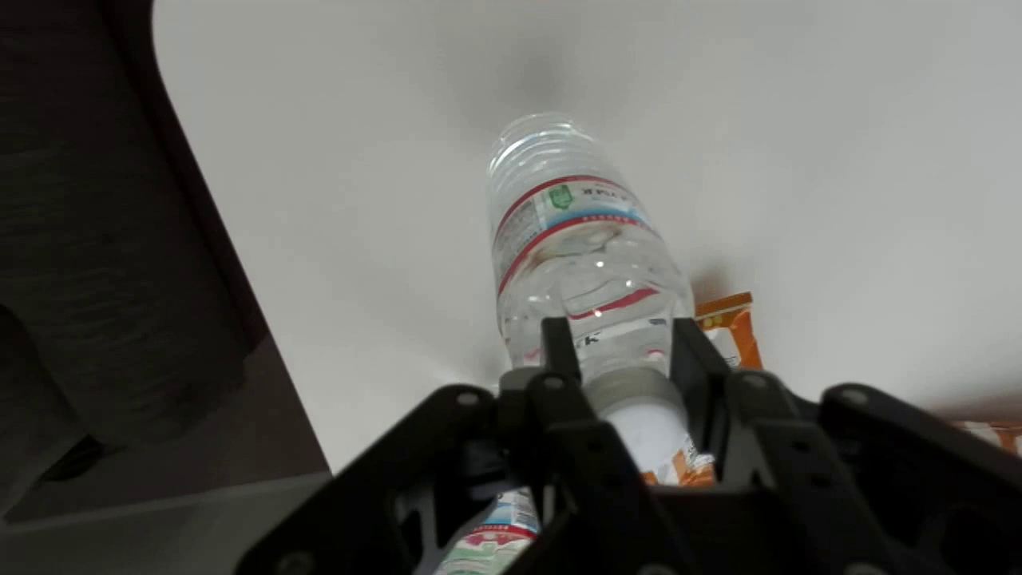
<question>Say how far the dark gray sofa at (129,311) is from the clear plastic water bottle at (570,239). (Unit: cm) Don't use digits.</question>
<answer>Seventy-four centimetres.</answer>
